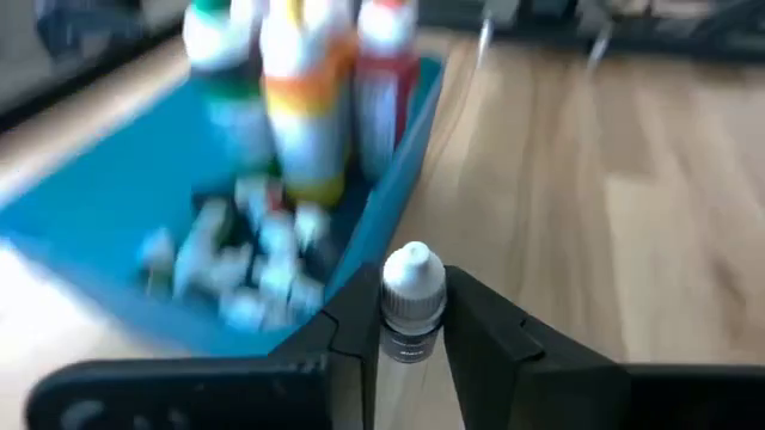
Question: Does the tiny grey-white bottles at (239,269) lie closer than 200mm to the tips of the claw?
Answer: Yes

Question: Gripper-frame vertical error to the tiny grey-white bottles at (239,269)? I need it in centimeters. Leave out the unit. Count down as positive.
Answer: 2.8

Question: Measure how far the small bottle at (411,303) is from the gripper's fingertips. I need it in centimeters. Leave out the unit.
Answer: 2.3

